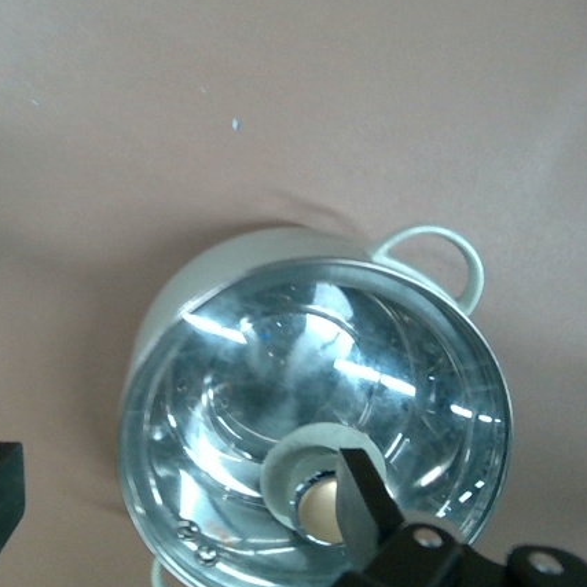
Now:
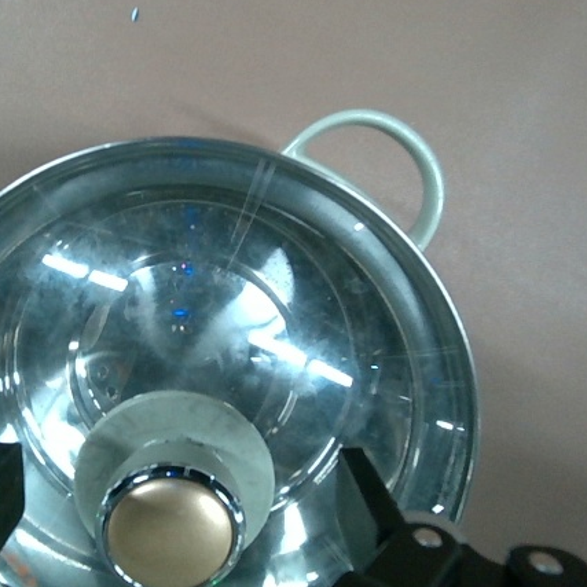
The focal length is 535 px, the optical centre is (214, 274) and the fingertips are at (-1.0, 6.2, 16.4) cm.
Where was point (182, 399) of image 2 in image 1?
[328, 428]
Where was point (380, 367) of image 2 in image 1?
[435, 380]
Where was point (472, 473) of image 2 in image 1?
[508, 461]
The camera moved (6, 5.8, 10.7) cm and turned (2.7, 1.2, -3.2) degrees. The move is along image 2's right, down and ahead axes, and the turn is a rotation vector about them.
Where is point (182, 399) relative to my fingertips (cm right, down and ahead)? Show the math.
Same point in image 1: (328, 428)
Lens distortion: small
Without the rotation = (328, 428) rotated by (-2.7, -1.2, 3.2) degrees = (308, 461)
Shift in x = 308 - 182 = 126 px
Pixels from centre = 308 - 214 = 94 px
Depth = (focal length * move right - pixels from centre * move ahead) / shift = (535 * 6 - 94 * 10.7) / 126 = (3210 - 1005.8) / 126 = 2204.2 / 126 = 17.5 cm
Right of the camera = (x - centre x) * depth / focal length = (182 - 214) * 17.5 / 535 = -1.0 cm
Down from the camera = (y - centre y) * depth / focal length = (399 - 274) * 17.5 / 535 = 4.1 cm
From the fingertips = (right, down, depth) - fingertips = (-1.0, 4.1, 17.5) - (-1.0, 6.2, 16.4) = (0.0, -2.1, 1.1) cm
Is that point where the fingertips would close? no
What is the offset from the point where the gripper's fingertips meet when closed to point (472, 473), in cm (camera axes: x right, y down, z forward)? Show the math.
Same point in image 1: (508, 461)
Lens distortion: small, but the parallax is too slight for a reliable depth
Depth by eye ~ 21.0 cm
Right of the camera = (x - centre x) * depth / focal length = (472 - 214) * 21.0 / 535 = 10.1 cm
Down from the camera = (y - centre y) * depth / focal length = (473 - 274) * 21.0 / 535 = 7.8 cm
From the fingertips = (right, down, depth) - fingertips = (10.1, 7.8, 21.0) - (-1.0, 6.2, 16.4) = (11.1, 1.6, 4.6) cm
Is that point where the fingertips would close? no
